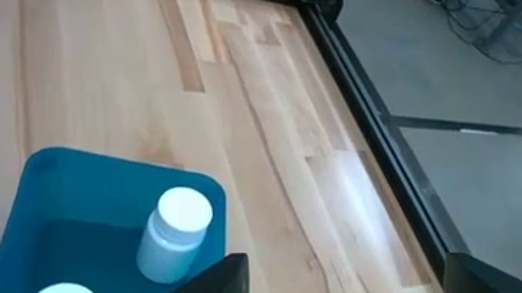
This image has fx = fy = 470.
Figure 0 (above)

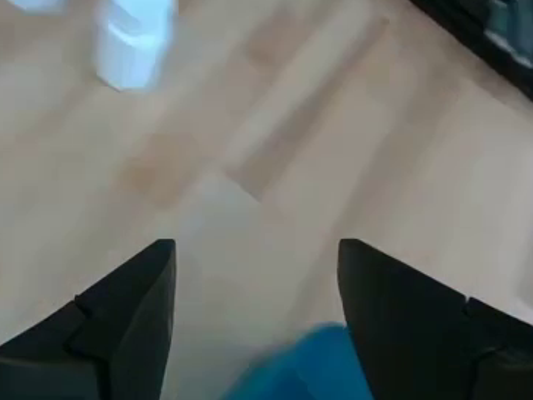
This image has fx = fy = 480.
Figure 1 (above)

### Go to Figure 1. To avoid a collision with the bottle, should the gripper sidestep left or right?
Right

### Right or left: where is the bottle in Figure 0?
Left

